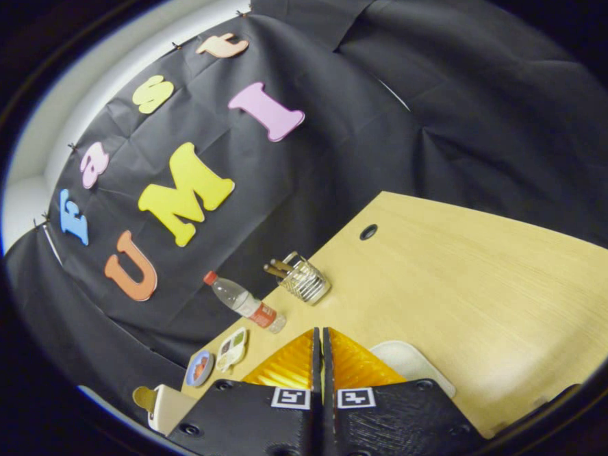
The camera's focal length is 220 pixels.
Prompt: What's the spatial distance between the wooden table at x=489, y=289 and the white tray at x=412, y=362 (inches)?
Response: 5.7

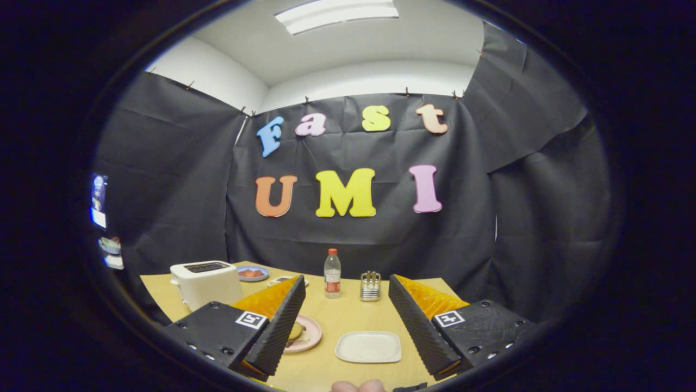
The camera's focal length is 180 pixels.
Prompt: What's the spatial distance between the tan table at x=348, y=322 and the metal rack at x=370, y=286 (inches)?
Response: 7.4

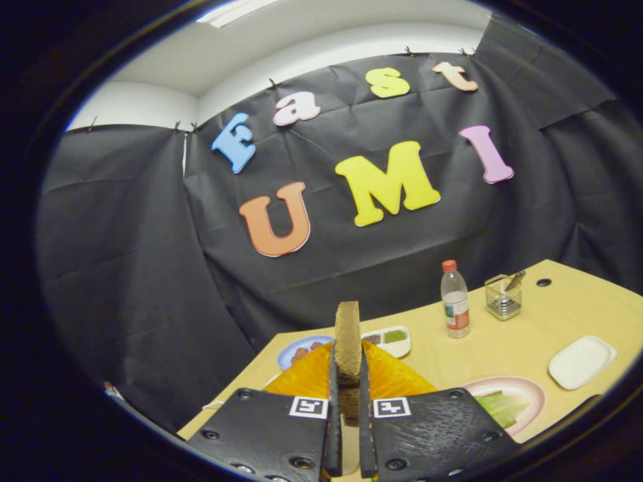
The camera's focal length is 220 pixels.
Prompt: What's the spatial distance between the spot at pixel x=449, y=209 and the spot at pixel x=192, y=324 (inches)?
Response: 47.1

